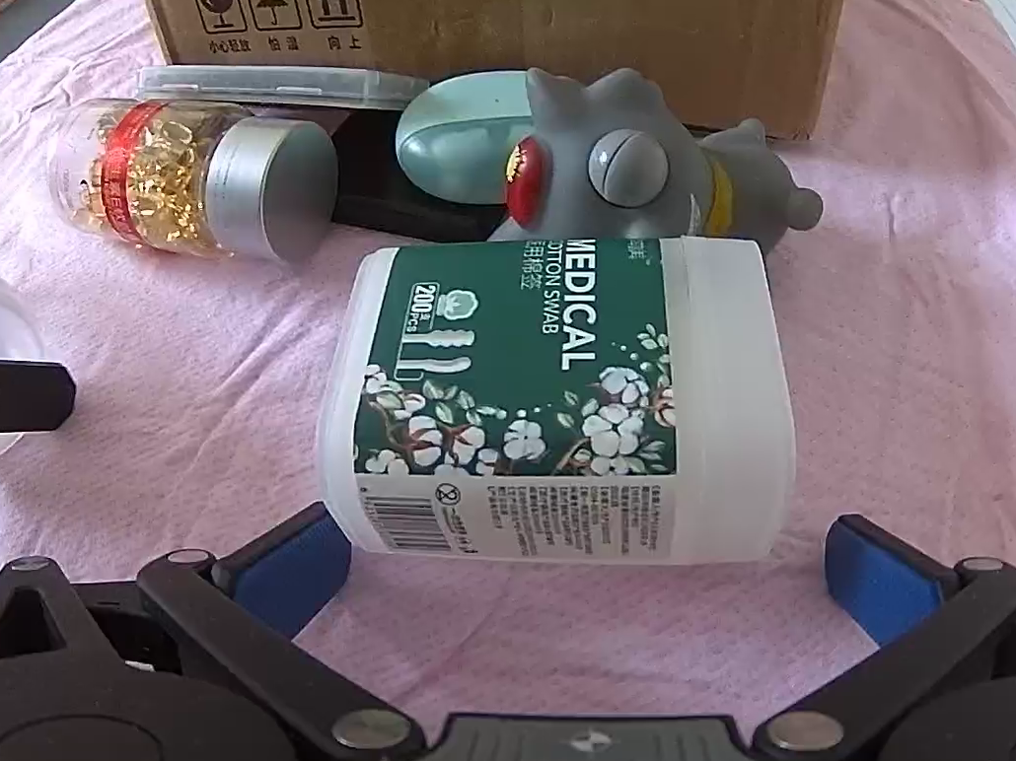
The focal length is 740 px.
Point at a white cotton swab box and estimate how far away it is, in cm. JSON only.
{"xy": [556, 391], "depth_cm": 12.7}
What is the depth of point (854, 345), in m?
0.19
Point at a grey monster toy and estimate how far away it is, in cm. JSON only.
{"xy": [616, 165], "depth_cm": 15.8}
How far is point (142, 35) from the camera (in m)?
0.31
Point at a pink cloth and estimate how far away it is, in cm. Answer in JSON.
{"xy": [961, 312], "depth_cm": 19.8}
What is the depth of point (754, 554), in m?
0.13
